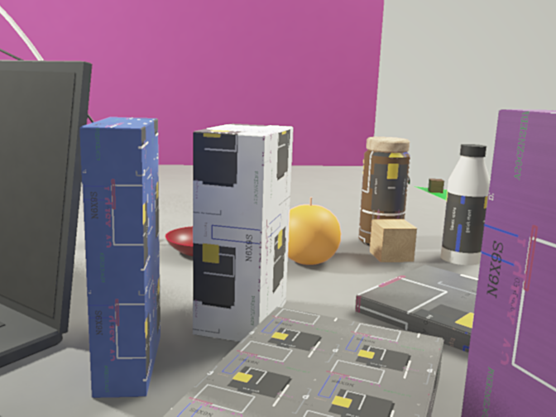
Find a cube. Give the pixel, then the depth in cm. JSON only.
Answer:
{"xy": [393, 241], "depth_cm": 67.1}

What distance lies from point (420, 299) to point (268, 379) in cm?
22.5

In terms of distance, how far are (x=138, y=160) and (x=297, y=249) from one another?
0.320m

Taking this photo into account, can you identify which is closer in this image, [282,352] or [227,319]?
[282,352]

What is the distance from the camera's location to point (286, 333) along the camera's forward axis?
1.326 feet

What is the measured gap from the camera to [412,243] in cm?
67.6

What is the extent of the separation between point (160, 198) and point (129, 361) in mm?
648

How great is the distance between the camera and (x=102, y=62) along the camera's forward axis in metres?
1.288

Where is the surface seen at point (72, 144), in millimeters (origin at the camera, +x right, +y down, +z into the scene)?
(-159, -50, 425)

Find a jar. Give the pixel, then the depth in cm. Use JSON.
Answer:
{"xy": [383, 183], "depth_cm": 70.9}

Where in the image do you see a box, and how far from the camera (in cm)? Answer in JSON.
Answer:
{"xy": [239, 227], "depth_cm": 43.3}

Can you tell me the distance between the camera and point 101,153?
33.2 cm

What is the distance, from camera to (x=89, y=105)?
130.4cm

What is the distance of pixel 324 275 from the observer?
62.3 cm

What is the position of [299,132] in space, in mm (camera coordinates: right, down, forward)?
(56, -194, 1417)

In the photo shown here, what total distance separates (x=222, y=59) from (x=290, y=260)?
0.806m

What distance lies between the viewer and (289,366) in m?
0.357

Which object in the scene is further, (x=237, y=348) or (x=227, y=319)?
(x=227, y=319)

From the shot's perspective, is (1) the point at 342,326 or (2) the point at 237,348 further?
(1) the point at 342,326

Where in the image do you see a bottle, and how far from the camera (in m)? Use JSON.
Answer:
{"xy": [466, 207], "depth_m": 0.662}

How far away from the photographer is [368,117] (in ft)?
4.736
